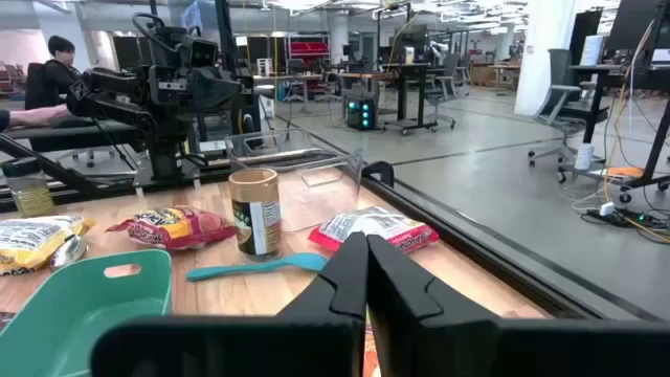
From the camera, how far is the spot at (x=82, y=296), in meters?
About 0.34m.

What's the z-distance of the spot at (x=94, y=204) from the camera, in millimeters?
About 631mm.

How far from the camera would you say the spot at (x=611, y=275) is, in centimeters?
About 185cm.

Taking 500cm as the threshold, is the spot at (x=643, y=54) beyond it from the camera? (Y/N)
N.

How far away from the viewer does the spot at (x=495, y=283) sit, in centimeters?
About 39cm.

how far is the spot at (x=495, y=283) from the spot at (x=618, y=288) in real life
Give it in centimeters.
About 192cm.

